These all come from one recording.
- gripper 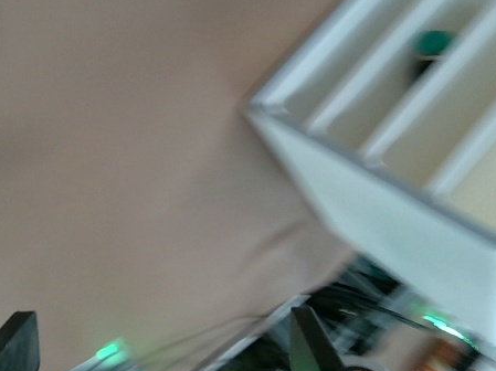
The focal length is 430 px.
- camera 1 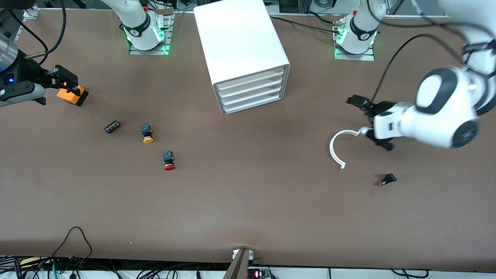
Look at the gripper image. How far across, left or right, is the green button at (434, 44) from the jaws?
10.6 in to the right

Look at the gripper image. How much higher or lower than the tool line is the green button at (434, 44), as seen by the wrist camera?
6.2 in up

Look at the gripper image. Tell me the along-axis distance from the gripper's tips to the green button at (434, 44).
Approx. 12.1 in

